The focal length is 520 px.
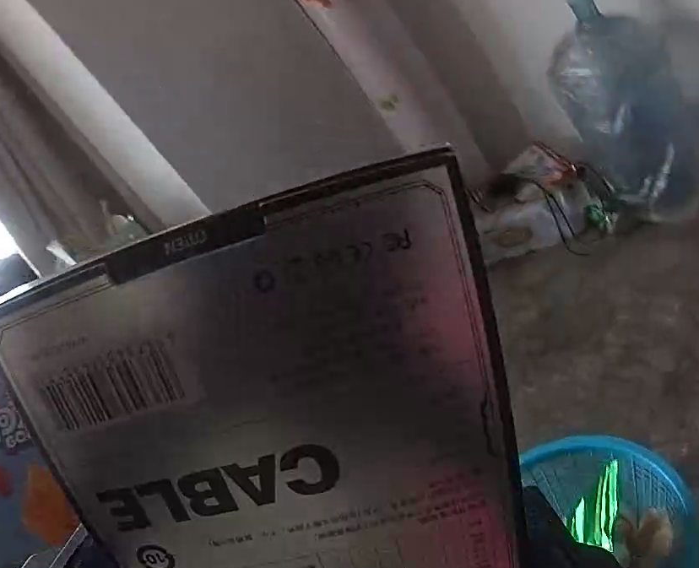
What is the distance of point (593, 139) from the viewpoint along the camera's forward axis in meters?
0.959

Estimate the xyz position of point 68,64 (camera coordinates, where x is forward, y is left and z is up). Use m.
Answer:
(1.050, 0.659, 0.560)

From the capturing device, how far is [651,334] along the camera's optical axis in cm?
74.7

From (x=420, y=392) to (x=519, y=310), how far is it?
3.184 ft

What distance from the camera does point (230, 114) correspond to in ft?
4.120

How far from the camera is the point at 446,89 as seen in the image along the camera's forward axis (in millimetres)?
1284

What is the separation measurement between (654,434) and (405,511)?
0.695 meters

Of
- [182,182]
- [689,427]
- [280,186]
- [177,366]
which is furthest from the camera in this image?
[280,186]

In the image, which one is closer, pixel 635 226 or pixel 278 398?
pixel 278 398

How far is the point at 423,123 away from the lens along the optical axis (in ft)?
3.901

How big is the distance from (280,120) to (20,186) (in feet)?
2.457

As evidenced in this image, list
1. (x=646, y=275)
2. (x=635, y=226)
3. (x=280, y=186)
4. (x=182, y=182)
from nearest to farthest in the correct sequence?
(x=646, y=275) < (x=635, y=226) < (x=182, y=182) < (x=280, y=186)

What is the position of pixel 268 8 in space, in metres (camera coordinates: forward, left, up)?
(1.345, 0.216, 0.809)

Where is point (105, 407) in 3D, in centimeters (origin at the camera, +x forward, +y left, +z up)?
(7.5, 3.9, -1.9)

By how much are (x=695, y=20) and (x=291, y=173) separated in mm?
1071

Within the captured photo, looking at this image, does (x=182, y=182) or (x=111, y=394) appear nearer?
(x=111, y=394)

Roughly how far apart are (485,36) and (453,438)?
126.7cm

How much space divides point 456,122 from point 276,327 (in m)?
1.249

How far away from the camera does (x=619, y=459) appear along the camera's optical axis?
42.3 centimetres

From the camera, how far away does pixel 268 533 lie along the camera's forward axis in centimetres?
8.1

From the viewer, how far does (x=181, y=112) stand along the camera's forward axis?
46.24 inches

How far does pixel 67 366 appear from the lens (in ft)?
0.240

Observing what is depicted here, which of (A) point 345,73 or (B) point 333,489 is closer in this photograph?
(B) point 333,489
